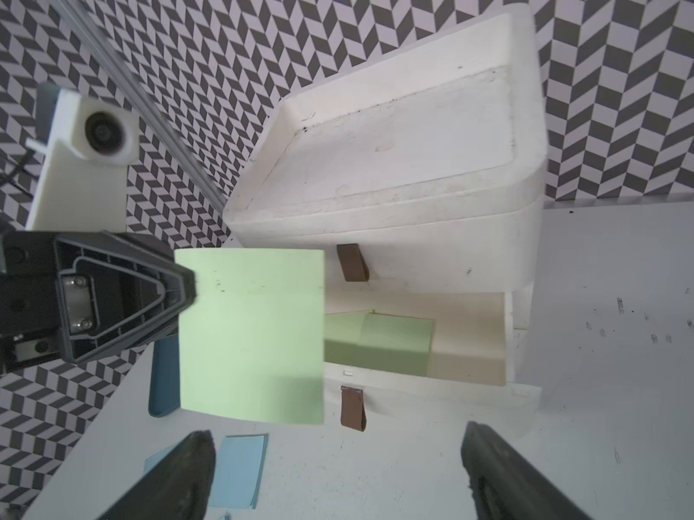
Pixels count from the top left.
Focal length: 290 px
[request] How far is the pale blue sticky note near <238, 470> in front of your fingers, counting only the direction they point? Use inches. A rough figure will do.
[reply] 7 in
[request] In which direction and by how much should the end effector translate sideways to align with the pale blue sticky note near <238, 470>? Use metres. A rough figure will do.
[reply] 0.11 m to the left
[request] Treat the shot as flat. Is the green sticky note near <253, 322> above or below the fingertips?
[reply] Above
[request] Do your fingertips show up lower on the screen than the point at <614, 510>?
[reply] No
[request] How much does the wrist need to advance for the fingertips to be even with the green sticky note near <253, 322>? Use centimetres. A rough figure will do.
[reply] 5 cm
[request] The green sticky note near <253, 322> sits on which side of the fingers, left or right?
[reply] Left
